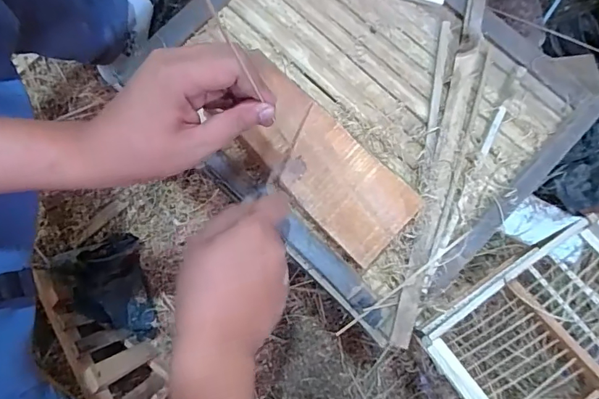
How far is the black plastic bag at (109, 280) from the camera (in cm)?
72.5
